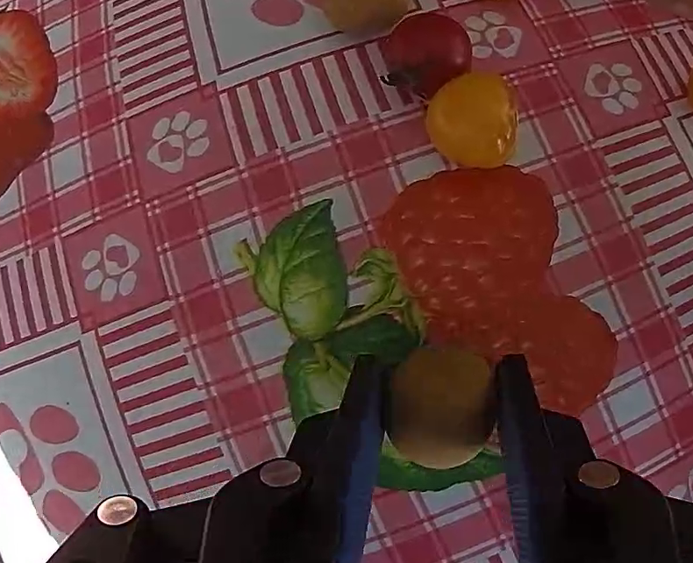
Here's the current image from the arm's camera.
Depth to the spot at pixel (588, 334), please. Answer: The camera is 5.2 inches from the spot at pixel (588, 334).
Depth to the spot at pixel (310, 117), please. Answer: The camera is 5.7 inches from the spot at pixel (310, 117).
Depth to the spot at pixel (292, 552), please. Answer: The camera is 2.8 inches from the spot at pixel (292, 552).
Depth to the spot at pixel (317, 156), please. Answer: The camera is 5.6 inches from the spot at pixel (317, 156).
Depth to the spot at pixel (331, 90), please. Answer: The camera is 5.8 inches from the spot at pixel (331, 90).
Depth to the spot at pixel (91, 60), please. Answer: The camera is 6.1 inches from the spot at pixel (91, 60).
